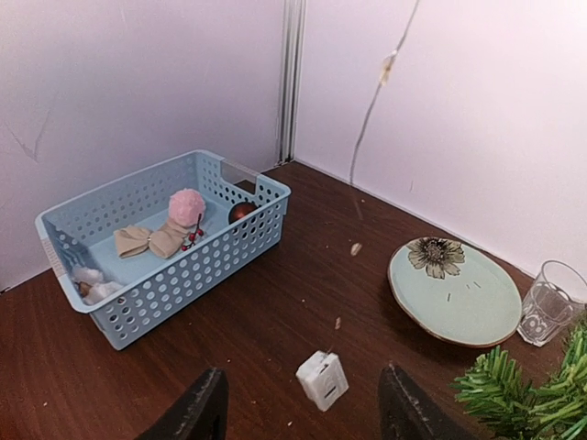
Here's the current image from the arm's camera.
Compute the depth of the point at (160, 41) in camera coordinates. Answer in metres.
=> Approximately 0.400 m.
From the camera, how far is the point at (500, 291), in metres?
=> Approximately 0.365 m.
The point at (508, 264) further away than the point at (317, 28)?
=> No.
Which has the larger distance to the camera, the point at (65, 405) or the point at (525, 378)?
=> The point at (525, 378).
Let me know the depth of the point at (120, 407). Answer in metres.
=> Approximately 0.221 m.
Let me check the distance from the point at (317, 28) to the point at (65, 405). Answer in metres.
=> Approximately 0.720 m.
